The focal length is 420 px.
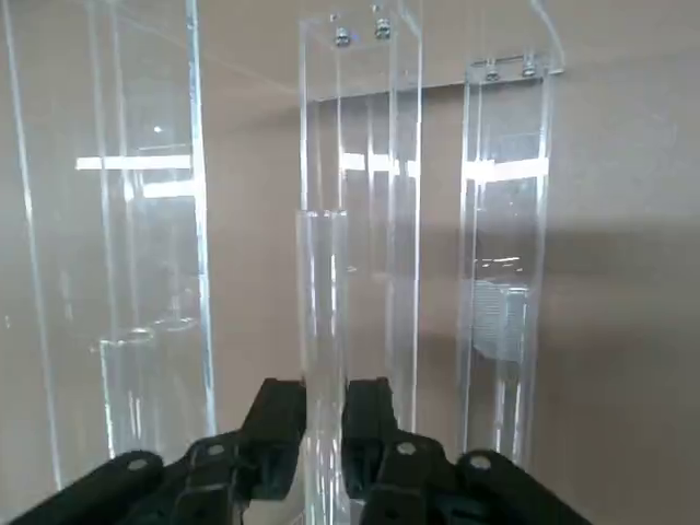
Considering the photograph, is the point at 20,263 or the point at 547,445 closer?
the point at 547,445

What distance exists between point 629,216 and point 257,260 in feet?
0.835

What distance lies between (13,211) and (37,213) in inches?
1.73

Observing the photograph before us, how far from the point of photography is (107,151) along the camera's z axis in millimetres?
401

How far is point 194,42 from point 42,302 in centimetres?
35.1

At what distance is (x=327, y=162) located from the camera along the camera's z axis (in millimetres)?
301

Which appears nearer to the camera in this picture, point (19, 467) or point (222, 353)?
point (222, 353)

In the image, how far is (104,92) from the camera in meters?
0.392

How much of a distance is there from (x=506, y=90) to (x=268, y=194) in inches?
7.15

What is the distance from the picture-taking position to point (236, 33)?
0.320 m

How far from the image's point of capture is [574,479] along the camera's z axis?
0.259m

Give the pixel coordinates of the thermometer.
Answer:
(324, 328)

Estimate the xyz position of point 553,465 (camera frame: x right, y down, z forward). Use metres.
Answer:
(0.126, 0.124, 0.263)

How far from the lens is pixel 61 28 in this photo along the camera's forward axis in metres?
0.407

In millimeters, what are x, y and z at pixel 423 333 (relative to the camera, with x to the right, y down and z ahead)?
(48, 45, 287)

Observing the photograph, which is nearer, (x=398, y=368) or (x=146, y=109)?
(x=398, y=368)

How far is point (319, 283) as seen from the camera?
0.508 ft

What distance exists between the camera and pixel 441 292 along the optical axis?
0.913 feet
